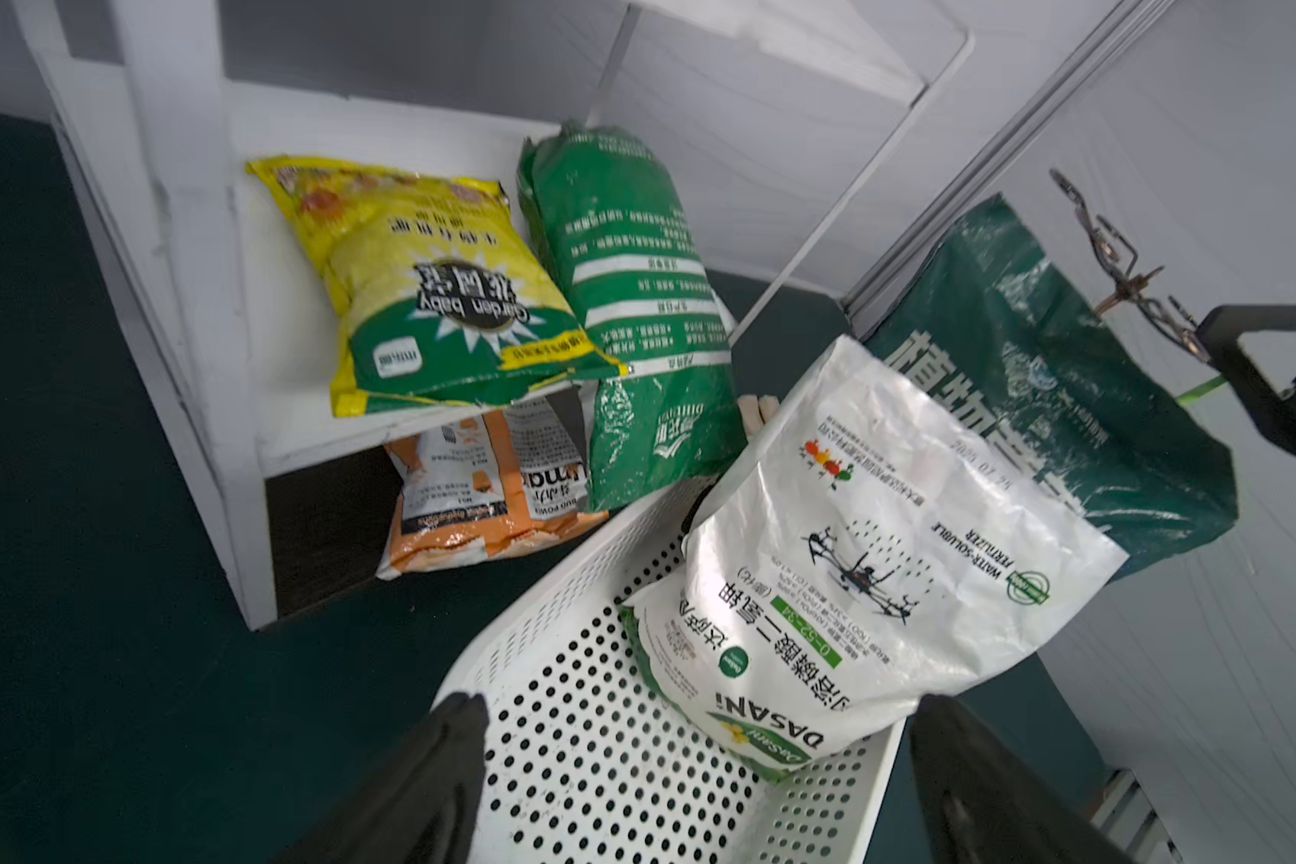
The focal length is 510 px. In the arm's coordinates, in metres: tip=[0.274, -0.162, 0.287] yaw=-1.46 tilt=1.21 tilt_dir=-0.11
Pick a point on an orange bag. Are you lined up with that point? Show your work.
Orange bag: at (492, 498)
Going straight down, the gripper lands at: (445, 828)
Gap right in the image ~ -0.028 m (measured in the arm's xy plane; from this camera angle, the point appears right of the landing spot)
Gap up in the image ~ 0.148 m
Image right, in the arm's axes = (cos(yaw), sin(yaw)) = (cos(-1.46), sin(-1.46)) = (0.111, -0.994)
Image up, in the arm's axes = (-sin(yaw), cos(yaw)) = (0.994, 0.111)
Move = gap right * image right + gap up * image up = -0.028 * (0.111, -0.994) + 0.148 * (0.994, 0.111) = (0.144, 0.044) m
Goal = tip + move = (0.274, -0.162) + (0.144, 0.044) = (0.418, -0.118) m
Distance to move = sqrt(0.144**2 + 0.044**2) = 0.151 m
Lined up (within 0.02 m)? 0.151 >= 0.02, so no
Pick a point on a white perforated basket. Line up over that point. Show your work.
White perforated basket: at (625, 816)
Going straight down, the gripper lands at: (445, 828)
Gap right in the image ~ 0.107 m
Gap up in the image ~ 0.008 m
Image right, in the arm's axes = (cos(yaw), sin(yaw)) = (cos(-1.46), sin(-1.46)) = (0.111, -0.994)
Image up, in the arm's axes = (-sin(yaw), cos(yaw)) = (0.994, 0.111)
Move = gap right * image right + gap up * image up = 0.107 * (0.111, -0.994) + 0.008 * (0.994, 0.111) = (0.020, -0.105) m
Goal = tip + move = (0.274, -0.162) + (0.020, -0.105) = (0.294, -0.267) m
Distance to move = sqrt(0.020**2 + (-0.105)**2) = 0.107 m
Lined up before the move (within 0.02 m)? 0.107 >= 0.02, so no
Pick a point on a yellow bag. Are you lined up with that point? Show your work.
Yellow bag: at (457, 329)
Going straight down, the gripper lands at: (445, 828)
Gap right in the image ~ -0.068 m (measured in the arm's xy plane; from this camera angle, the point appears right of the landing spot)
Gap up in the image ~ 0.132 m
Image right, in the arm's axes = (cos(yaw), sin(yaw)) = (cos(-1.46), sin(-1.46)) = (0.111, -0.994)
Image up, in the arm's axes = (-sin(yaw), cos(yaw)) = (0.994, 0.111)
Move = gap right * image right + gap up * image up = -0.068 * (0.111, -0.994) + 0.132 * (0.994, 0.111) = (0.124, 0.082) m
Goal = tip + move = (0.274, -0.162) + (0.124, 0.082) = (0.398, -0.080) m
Distance to move = sqrt(0.124**2 + 0.082**2) = 0.149 m
Lined up (within 0.02 m)? 0.149 >= 0.02, so no
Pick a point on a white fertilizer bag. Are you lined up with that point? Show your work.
White fertilizer bag: at (889, 568)
Going straight down, the gripper lands at: (445, 828)
Gap right in the image ~ 0.167 m
Gap up in the image ~ 0.102 m
Image right, in the arm's axes = (cos(yaw), sin(yaw)) = (cos(-1.46), sin(-1.46)) = (0.111, -0.994)
Image up, in the arm's axes = (-sin(yaw), cos(yaw)) = (0.994, 0.111)
Move = gap right * image right + gap up * image up = 0.167 * (0.111, -0.994) + 0.102 * (0.994, 0.111) = (0.120, -0.155) m
Goal = tip + move = (0.274, -0.162) + (0.120, -0.155) = (0.394, -0.317) m
Distance to move = sqrt(0.120**2 + (-0.155)**2) = 0.196 m
Lined up (within 0.02 m)? 0.196 >= 0.02, so no
